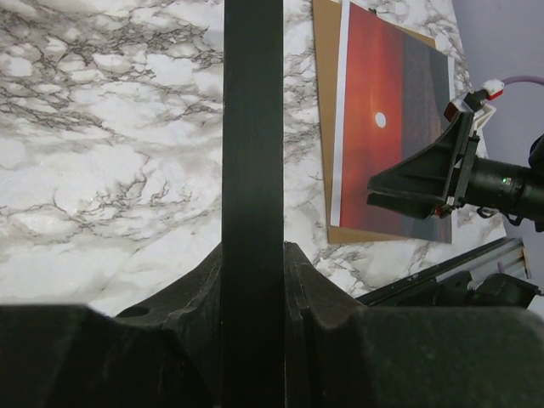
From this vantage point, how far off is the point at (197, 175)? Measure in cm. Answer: 41.9 cm
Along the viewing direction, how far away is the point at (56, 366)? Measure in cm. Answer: 3.0 cm
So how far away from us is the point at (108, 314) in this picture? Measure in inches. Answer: 14.0 in
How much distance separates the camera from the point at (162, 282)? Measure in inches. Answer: 15.2 in
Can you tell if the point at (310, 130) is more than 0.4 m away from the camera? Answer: Yes
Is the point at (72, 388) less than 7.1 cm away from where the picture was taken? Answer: Yes
